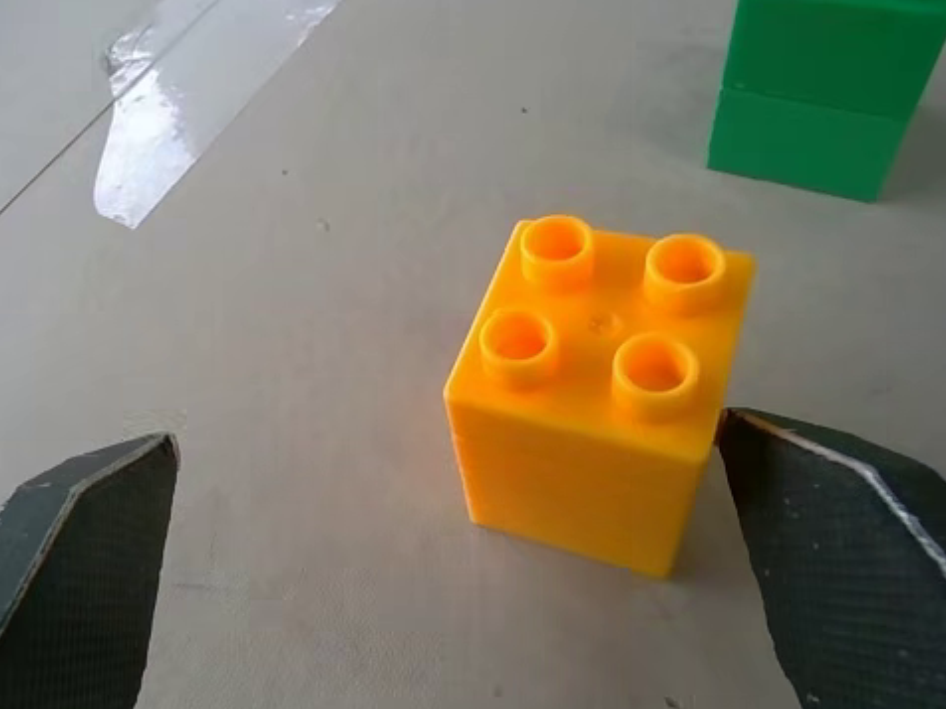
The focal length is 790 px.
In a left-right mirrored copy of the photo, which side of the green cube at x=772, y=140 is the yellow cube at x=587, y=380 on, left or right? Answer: Right
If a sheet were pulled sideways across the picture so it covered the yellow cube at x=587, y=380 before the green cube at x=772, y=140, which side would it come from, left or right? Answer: Left
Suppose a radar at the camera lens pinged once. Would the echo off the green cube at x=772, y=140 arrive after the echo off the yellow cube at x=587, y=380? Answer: Yes
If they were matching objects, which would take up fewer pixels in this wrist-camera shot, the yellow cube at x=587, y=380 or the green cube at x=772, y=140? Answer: The green cube
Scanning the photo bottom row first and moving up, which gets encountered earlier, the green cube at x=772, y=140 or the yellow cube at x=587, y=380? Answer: The yellow cube
